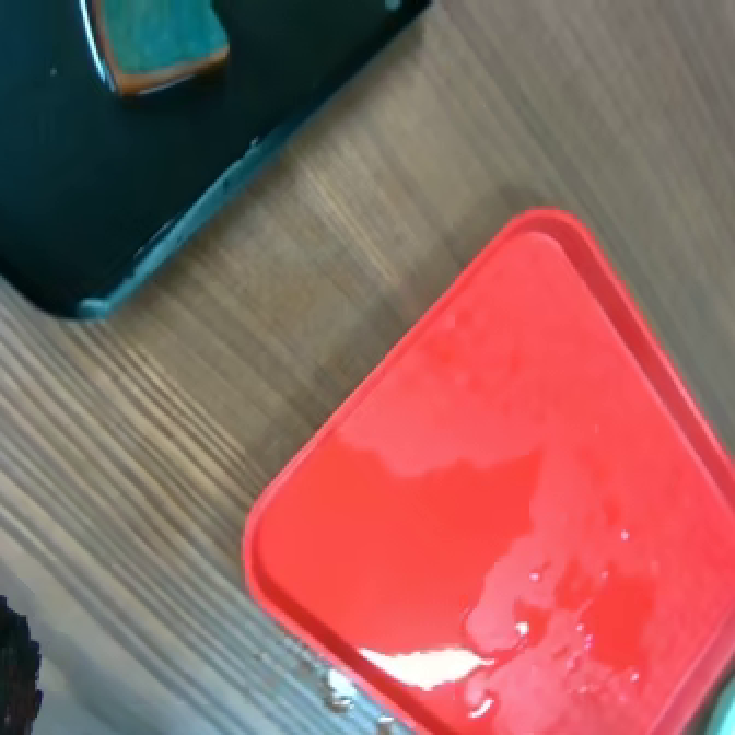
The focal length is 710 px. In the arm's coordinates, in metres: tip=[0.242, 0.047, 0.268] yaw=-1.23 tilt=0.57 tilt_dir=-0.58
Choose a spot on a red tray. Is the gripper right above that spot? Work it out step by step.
Red tray: at (512, 550)
Where the gripper would land: (119, 398)
Offset right in the image ≈ 0.241 m
Offset up in the image ≈ -0.111 m
Image right, in the arm's axes = (cos(yaw), sin(yaw)) = (cos(-1.23), sin(-1.23)) = (0.334, -0.942)
Image up, in the arm's axes = (-sin(yaw), cos(yaw)) = (0.942, 0.334)
Move = offset right × image right + offset up × image up = 0.241 × (0.334, -0.942) + (-0.111) × (0.942, 0.334) = (-0.024, -0.264) m
Goal = tip + move = (0.242, 0.047) + (-0.024, -0.264) = (0.218, -0.217) m
Length of the move = √((-0.024)² + (-0.264)²) = 0.265 m
Lined up (within 0.02 m)? 0.265 ≥ 0.02, so no
